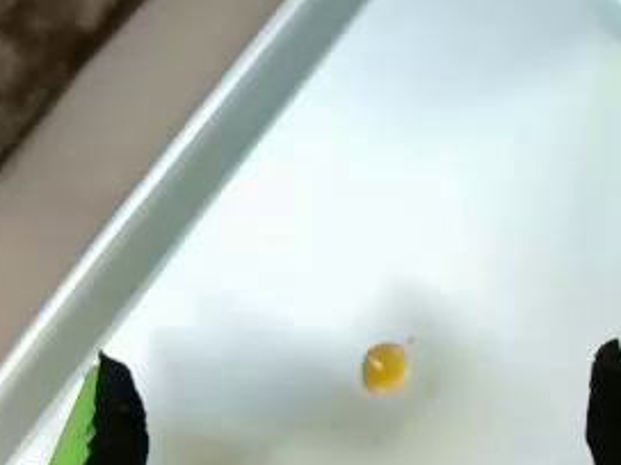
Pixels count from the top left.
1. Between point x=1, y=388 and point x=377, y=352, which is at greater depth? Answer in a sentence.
Of point x=1, y=388 and point x=377, y=352, the camera is farther from point x=377, y=352.
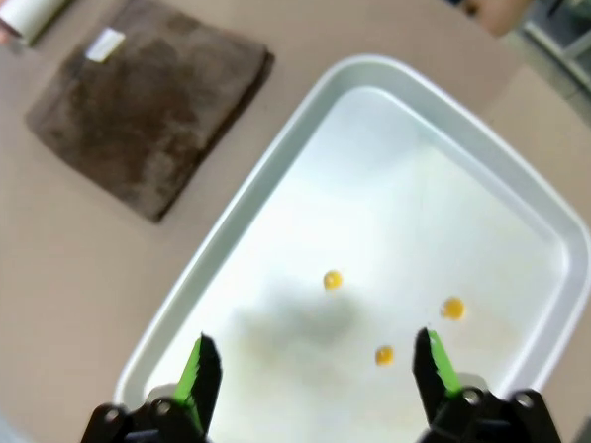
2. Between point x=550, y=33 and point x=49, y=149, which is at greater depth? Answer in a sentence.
Of point x=550, y=33 and point x=49, y=149, the camera is farther from point x=550, y=33.
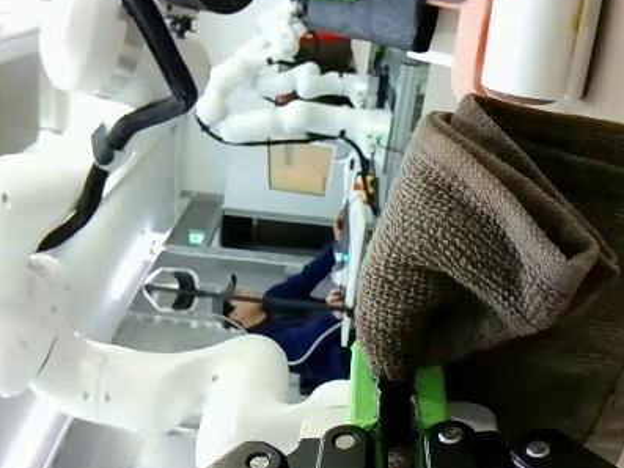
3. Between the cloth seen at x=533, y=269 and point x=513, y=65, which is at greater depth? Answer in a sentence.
Of the cloth seen at x=533, y=269 and point x=513, y=65, the camera is farther from point x=513, y=65.
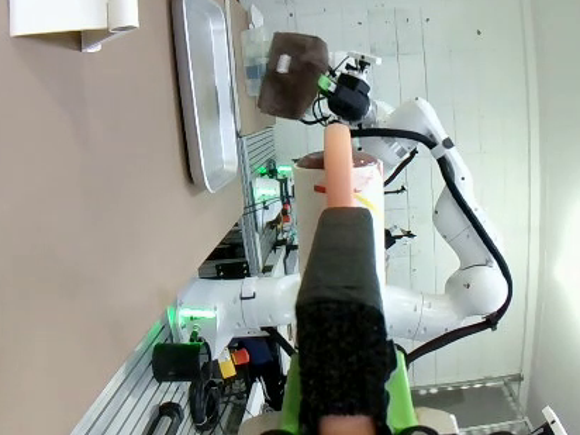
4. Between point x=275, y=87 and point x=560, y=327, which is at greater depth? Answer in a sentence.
Of point x=275, y=87 and point x=560, y=327, the camera is farther from point x=560, y=327.
